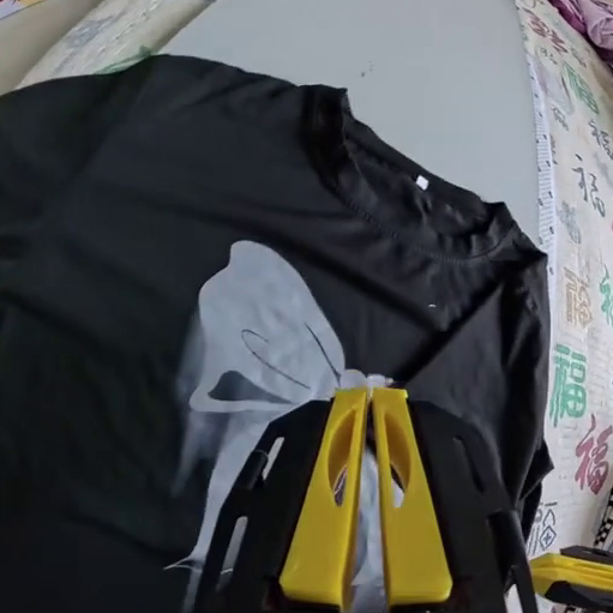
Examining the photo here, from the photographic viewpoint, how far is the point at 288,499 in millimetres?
73

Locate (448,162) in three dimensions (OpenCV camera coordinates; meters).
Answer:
(0.140, -0.158, 0.326)

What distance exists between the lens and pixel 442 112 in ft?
1.134

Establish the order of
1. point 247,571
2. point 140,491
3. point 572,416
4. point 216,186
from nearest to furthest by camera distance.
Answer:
point 247,571
point 140,491
point 216,186
point 572,416

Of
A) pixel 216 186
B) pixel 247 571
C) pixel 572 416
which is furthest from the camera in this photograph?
pixel 572 416

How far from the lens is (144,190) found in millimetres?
223

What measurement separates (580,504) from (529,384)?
25.3 cm

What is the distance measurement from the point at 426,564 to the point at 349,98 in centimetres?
35.9

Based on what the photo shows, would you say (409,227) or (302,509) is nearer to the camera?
(302,509)

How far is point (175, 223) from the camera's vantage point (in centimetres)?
22.6

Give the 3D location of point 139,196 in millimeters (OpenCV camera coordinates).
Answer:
(-116, -80, 222)

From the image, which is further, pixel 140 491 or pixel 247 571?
pixel 140 491

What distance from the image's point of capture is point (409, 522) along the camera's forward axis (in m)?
0.062

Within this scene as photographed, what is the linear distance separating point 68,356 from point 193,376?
0.273ft

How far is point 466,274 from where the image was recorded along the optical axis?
29.1 centimetres

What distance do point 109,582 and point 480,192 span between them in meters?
0.476

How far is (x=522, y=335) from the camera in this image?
292 millimetres

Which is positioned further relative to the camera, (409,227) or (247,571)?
(409,227)

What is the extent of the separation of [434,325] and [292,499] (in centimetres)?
22.4

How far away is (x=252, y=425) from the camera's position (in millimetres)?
209

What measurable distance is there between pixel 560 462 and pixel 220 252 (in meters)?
0.445

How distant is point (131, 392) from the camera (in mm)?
193

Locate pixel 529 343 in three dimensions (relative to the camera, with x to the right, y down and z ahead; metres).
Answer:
(0.225, 0.029, 0.292)
